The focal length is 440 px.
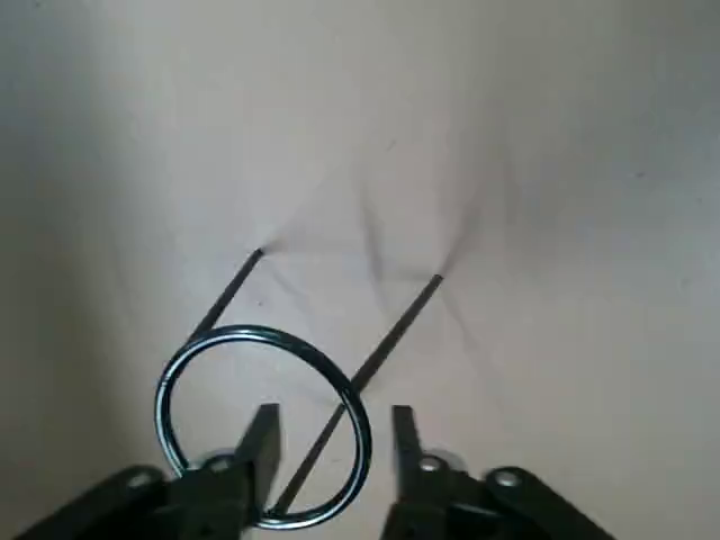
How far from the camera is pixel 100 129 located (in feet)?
0.905

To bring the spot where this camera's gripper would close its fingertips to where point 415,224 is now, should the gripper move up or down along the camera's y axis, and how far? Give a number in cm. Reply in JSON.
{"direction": "up", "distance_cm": 8.2}

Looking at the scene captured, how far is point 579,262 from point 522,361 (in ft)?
0.219

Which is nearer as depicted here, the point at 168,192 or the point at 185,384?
the point at 168,192

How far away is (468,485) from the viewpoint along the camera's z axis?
105 millimetres

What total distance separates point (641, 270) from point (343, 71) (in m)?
0.195

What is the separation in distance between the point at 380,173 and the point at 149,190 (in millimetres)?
151

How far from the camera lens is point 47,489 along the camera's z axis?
367 millimetres

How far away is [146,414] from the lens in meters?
0.326

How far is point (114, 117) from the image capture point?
0.272m

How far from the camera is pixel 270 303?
282mm

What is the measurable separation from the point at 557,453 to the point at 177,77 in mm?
326

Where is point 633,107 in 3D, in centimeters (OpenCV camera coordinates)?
(13.6, -8.2, 21.5)

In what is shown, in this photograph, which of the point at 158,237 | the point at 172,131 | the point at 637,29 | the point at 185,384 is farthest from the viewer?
the point at 185,384

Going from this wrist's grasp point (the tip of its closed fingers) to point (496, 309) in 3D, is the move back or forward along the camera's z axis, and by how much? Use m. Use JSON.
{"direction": "forward", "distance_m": 0.099}

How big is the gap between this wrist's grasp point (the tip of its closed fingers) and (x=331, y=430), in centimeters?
15.1

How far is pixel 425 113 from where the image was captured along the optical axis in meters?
0.235

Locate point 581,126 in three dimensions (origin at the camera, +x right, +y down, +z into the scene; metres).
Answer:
(0.113, -0.075, 0.222)

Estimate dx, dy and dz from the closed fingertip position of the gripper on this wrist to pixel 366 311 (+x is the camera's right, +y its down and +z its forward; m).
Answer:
(0.011, -0.030, 0.115)

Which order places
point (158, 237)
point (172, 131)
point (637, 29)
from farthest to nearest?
point (158, 237) → point (172, 131) → point (637, 29)

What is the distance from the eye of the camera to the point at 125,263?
29.7 centimetres

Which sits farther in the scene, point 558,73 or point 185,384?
point 185,384

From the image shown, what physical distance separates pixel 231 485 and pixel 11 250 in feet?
1.039

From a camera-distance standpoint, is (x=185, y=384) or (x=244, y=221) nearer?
(x=244, y=221)

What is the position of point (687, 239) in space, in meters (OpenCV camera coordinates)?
(0.170, -0.017, 0.225)

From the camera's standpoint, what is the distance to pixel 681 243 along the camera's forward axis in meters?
0.226

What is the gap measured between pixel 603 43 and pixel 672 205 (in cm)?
8.9
